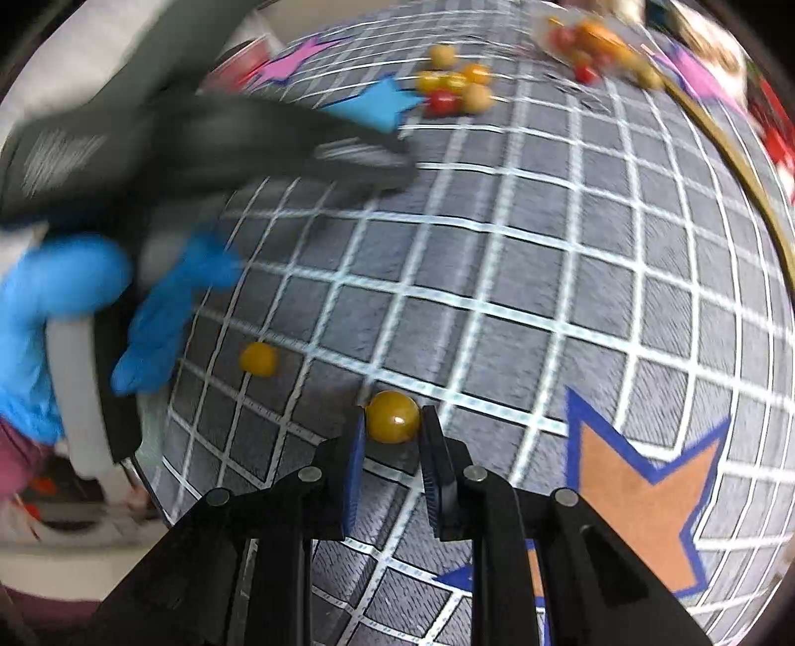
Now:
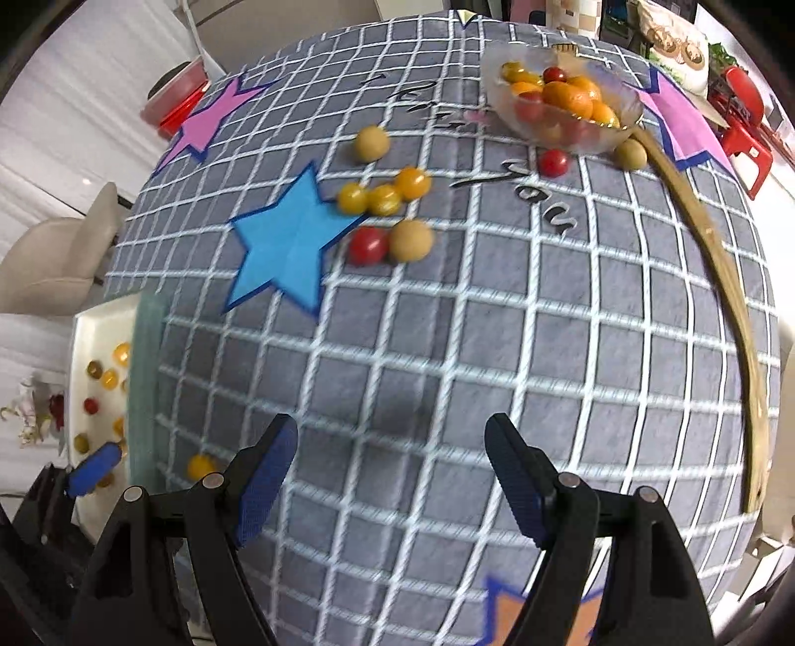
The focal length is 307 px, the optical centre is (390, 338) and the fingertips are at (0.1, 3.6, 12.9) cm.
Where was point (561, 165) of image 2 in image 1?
[591, 77]
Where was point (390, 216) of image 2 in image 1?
[460, 90]
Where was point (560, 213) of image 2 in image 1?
[593, 102]
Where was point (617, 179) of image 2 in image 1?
[636, 91]
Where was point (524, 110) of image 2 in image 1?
[561, 34]
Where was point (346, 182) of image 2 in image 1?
[420, 80]
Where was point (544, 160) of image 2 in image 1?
[577, 73]
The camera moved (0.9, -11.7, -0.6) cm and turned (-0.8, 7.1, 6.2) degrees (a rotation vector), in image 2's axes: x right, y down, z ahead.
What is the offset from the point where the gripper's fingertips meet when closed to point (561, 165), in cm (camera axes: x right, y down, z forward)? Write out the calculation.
In image 1: (591, 77)
Lens distortion: too large to triangulate
Depth by eye: about 15.1 cm
Right of the camera: about 11.0 cm
Down from the camera: about -11.1 cm
From the fingertips = (right, down, depth) - fingertips = (11.0, -11.1, 15.1) - (0.1, 3.6, 12.9) = (10.9, -14.7, 2.2) cm
Is that point where the fingertips would close? no
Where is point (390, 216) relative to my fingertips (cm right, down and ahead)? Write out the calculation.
In image 1: (460, 90)
Lens distortion: too large to triangulate
Depth by eye: about 18.3 cm
Right of the camera: about 0.0 cm
Down from the camera: about -7.7 cm
From the fingertips = (right, down, depth) - fingertips = (0.0, -7.7, 18.3) - (0.1, 3.6, 12.9) = (-0.1, -11.3, 5.4) cm
Is that point where the fingertips would close? no
